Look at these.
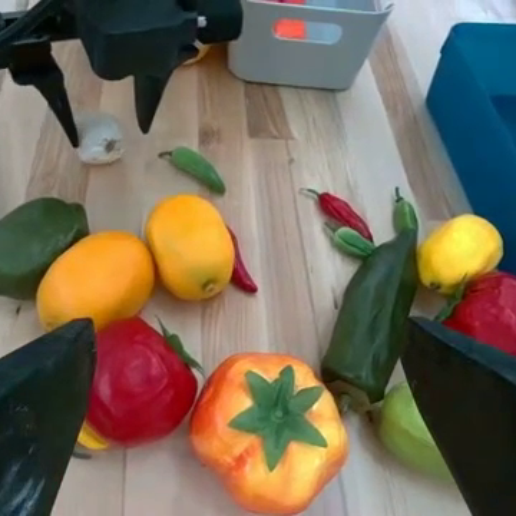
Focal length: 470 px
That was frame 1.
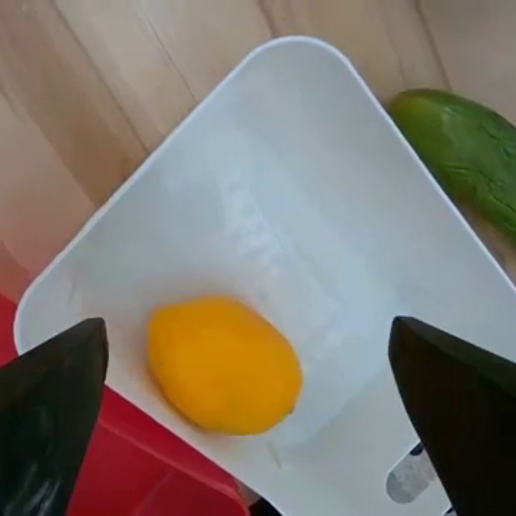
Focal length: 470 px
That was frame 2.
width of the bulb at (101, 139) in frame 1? 3.1 cm
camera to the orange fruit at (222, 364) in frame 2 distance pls 19.6 cm
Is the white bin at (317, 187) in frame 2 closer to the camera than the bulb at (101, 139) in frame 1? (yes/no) Yes
